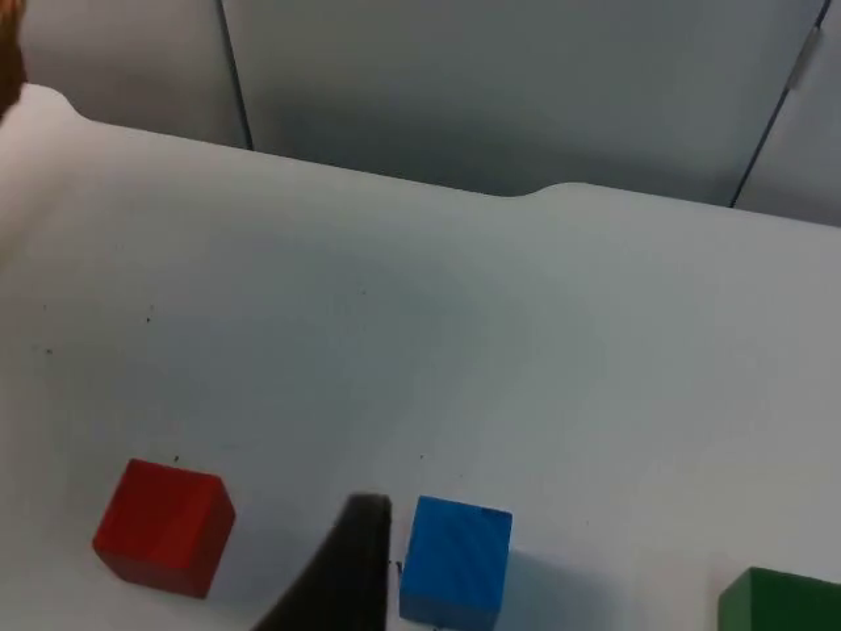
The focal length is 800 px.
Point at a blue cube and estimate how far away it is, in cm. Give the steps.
Pixel: (455, 558)
Opposite edges: (405, 556), (505, 575)
Apparent span = sqrt((505 - 405)**2 + (575 - 556)**2) = 102 px
Actual span ~ 4.9 cm
Depth = focal length * actual span / apparent span = 800 * 4.9 / 102 = 38.4 cm
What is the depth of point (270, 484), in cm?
46.8
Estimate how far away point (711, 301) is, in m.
0.553
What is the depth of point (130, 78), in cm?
67.5
